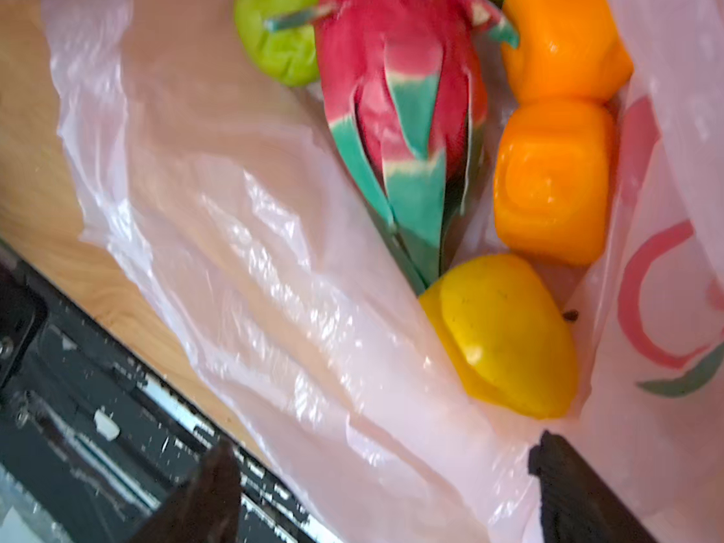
Q1. Would the gripper, opening to 10 centimeters, be too small for the yellow fruit at pixel (492, 313)? True or false?
A1. false

Q2. Going by the photo, to move the yellow fruit at pixel (492, 313) to where the pale-pink plastic bag at pixel (220, 199) is, would you go right or left?
A2. left

Q3. When the pale-pink plastic bag at pixel (220, 199) is moved to the yellow fruit at pixel (492, 313), is the motion up or down in the image?
A3. down

